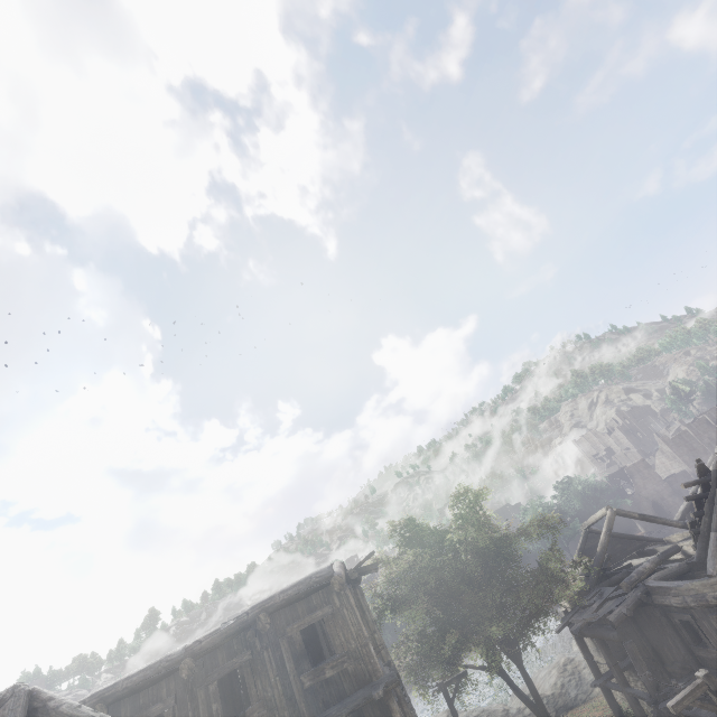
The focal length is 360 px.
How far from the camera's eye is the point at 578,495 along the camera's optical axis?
6162 cm

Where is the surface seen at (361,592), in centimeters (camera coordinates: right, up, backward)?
(10, -838, -1287)

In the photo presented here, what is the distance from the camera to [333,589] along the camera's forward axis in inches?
410

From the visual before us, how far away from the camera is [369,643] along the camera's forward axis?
9.76 meters

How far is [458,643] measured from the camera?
19516mm

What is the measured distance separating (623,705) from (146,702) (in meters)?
25.3

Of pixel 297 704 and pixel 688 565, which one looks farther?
pixel 688 565

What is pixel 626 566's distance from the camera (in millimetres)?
22594

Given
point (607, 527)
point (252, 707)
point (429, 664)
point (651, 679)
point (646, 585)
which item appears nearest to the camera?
point (252, 707)

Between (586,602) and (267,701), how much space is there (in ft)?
56.8

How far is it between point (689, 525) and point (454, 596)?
11628 mm

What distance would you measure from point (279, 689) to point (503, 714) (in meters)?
23.8

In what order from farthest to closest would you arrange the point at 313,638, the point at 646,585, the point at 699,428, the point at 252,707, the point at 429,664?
1. the point at 699,428
2. the point at 429,664
3. the point at 646,585
4. the point at 313,638
5. the point at 252,707

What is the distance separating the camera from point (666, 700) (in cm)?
1370

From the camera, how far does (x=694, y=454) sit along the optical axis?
61.9 meters

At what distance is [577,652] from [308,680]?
92.6 ft

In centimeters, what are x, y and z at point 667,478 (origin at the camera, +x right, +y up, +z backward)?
(5308, -2071, -6166)

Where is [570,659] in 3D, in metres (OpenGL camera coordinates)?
(15.30, -21.67, -25.83)

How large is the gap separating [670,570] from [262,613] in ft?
60.8

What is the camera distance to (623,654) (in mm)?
19016

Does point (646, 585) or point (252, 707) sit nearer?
point (252, 707)

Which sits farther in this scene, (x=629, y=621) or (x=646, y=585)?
(x=629, y=621)

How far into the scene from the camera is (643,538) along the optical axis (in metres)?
25.6
